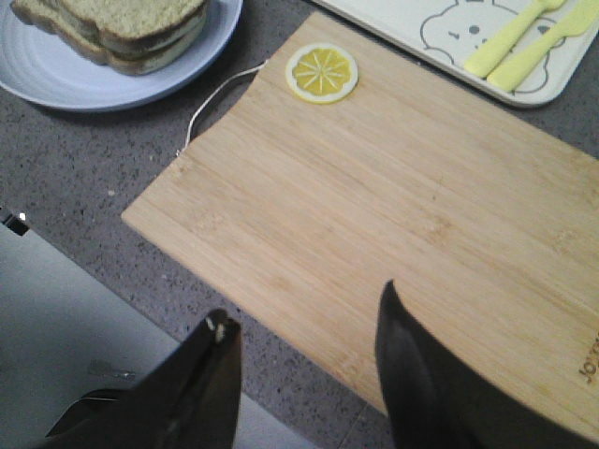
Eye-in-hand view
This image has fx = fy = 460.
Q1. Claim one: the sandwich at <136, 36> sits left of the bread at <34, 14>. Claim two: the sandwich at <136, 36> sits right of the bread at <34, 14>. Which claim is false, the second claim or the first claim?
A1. The first claim

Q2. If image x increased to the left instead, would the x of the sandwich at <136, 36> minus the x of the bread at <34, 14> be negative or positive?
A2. Negative

